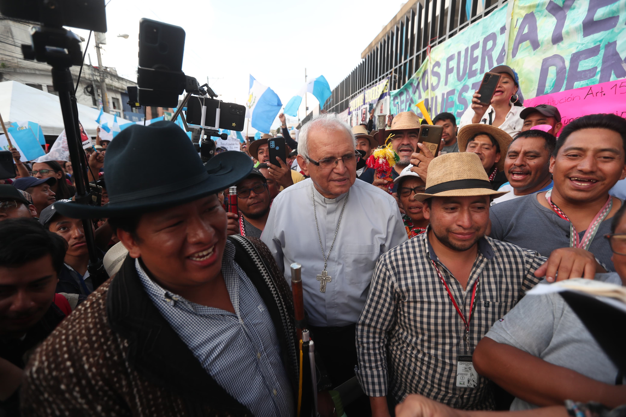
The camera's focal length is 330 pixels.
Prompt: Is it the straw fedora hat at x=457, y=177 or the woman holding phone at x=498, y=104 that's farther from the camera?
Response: Looks like the woman holding phone.

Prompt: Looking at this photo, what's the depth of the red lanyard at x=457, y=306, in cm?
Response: It's 97.6 cm away.

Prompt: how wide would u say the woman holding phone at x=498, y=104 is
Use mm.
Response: It measures about 338 mm.

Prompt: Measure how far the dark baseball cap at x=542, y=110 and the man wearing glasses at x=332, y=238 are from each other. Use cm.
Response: About 125.8 cm, straight-line.

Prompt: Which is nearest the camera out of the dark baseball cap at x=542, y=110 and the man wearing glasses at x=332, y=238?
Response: The closer one is the man wearing glasses.

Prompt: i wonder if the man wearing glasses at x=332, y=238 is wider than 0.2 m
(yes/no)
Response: Yes

